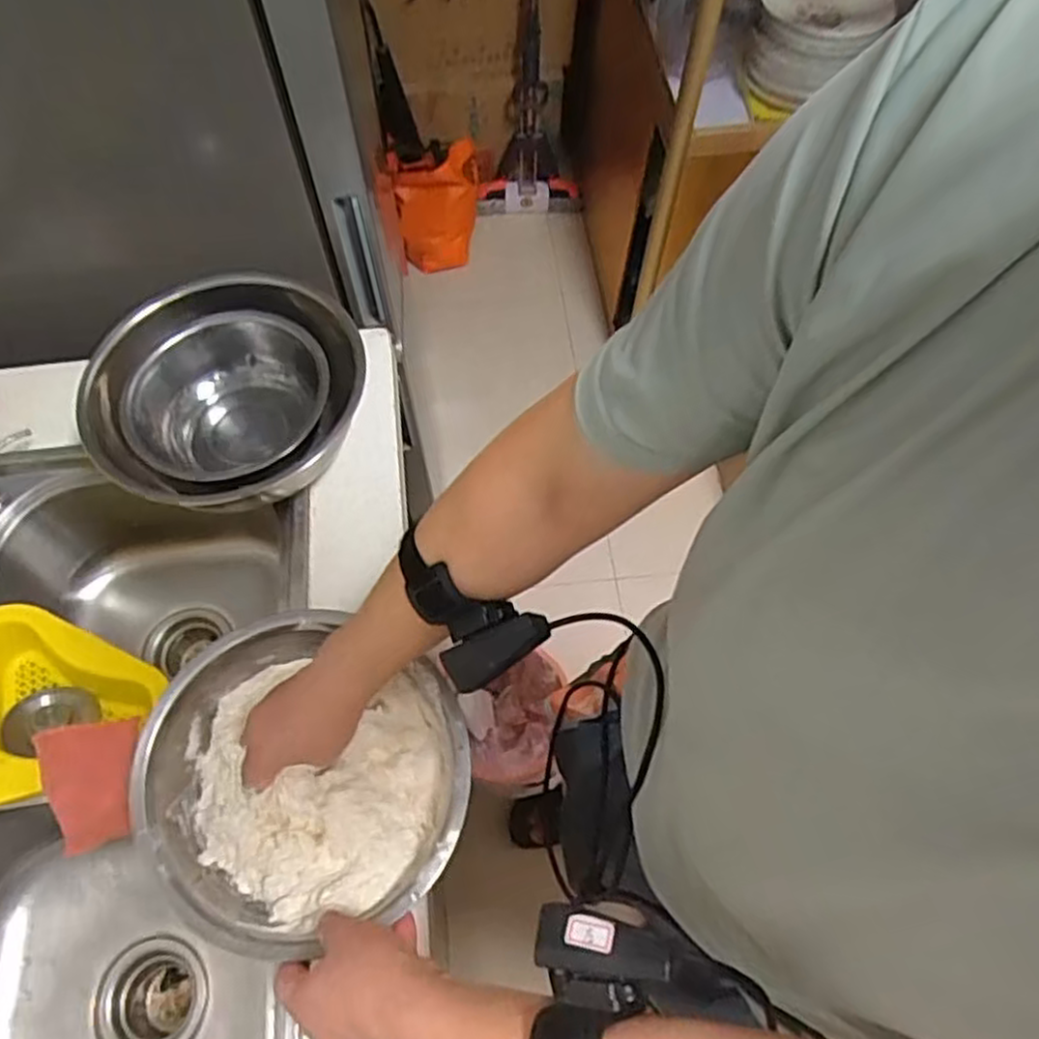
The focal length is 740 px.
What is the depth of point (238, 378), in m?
0.677
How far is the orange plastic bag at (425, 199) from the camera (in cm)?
182.1
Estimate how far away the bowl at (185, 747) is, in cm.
56.6
